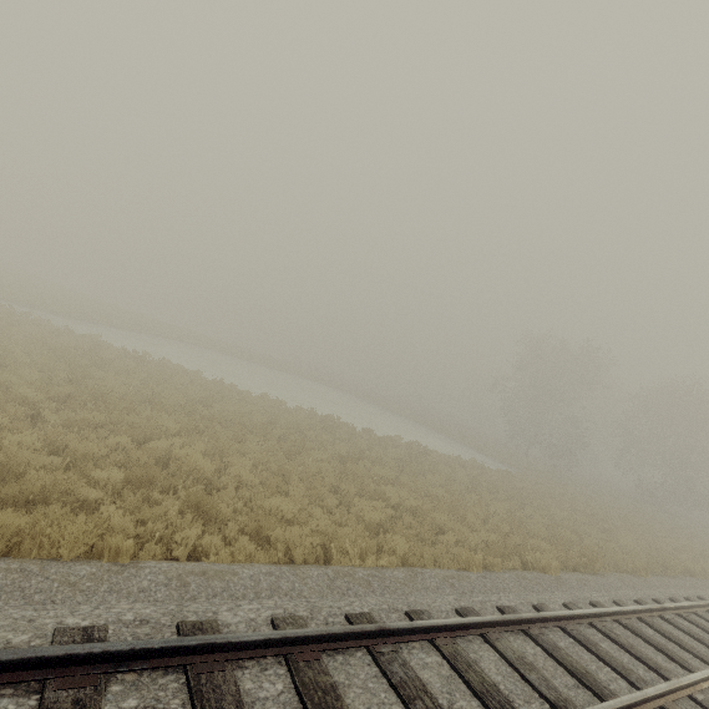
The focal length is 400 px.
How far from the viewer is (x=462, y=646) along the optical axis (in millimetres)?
5607

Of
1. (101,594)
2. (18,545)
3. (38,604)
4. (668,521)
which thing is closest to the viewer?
(38,604)

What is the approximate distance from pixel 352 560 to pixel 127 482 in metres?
4.79

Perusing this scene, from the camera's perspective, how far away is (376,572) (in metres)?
7.11

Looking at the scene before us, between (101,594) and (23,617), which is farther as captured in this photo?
(101,594)

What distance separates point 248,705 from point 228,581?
199 centimetres

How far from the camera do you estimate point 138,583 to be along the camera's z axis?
4812 millimetres

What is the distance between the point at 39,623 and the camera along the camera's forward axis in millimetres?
3667

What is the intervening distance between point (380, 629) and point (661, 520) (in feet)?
112

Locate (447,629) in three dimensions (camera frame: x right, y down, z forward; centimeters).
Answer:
(131, 389, 565)

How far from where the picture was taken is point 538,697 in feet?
16.8

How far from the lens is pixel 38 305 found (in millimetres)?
29099

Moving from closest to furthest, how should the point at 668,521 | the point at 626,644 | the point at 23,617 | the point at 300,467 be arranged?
the point at 23,617, the point at 626,644, the point at 300,467, the point at 668,521

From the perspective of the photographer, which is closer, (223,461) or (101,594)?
(101,594)

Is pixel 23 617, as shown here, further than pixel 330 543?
No

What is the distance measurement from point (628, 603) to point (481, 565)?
154 inches

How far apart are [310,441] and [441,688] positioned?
38.4ft

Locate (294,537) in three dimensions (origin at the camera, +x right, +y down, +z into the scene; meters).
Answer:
(-1.10, 3.38, 7.33)

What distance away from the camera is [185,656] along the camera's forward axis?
377cm

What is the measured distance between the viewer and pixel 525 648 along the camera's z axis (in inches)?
240
